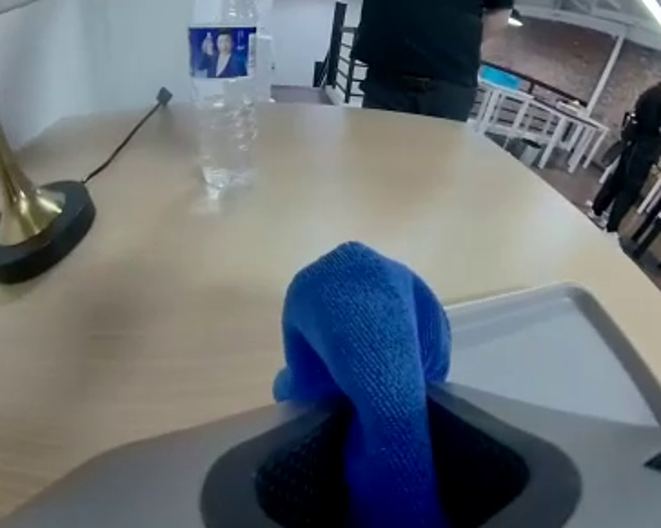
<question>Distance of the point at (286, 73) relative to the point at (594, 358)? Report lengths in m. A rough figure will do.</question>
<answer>4.77 meters.</answer>
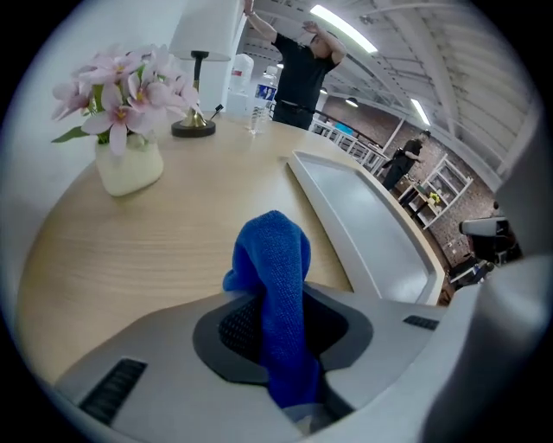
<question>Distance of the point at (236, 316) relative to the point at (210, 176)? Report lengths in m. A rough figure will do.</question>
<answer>0.19 meters.</answer>
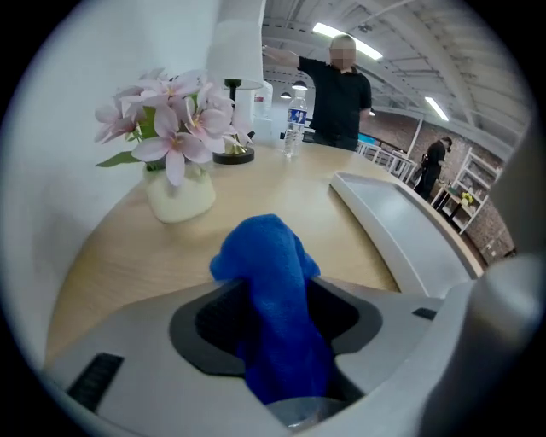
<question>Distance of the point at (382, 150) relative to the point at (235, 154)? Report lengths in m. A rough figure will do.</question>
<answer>3.92 meters.</answer>
